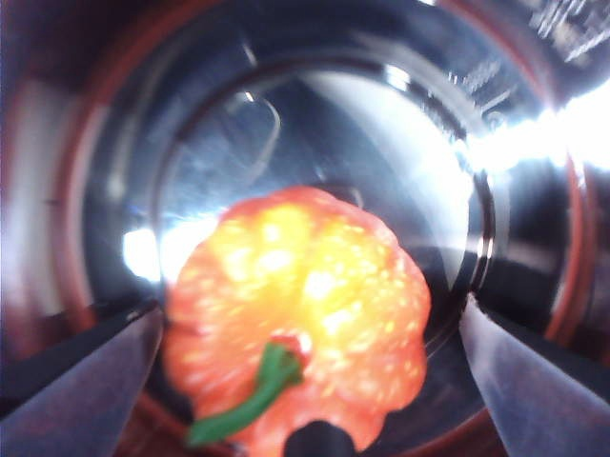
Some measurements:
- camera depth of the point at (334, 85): 14.2 cm.
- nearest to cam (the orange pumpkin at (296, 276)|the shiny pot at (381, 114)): The orange pumpkin.
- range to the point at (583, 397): 7.0 cm.
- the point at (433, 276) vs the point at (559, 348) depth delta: 5.5 cm.
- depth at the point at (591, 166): 12.2 cm.
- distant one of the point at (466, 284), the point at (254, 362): The point at (466, 284).
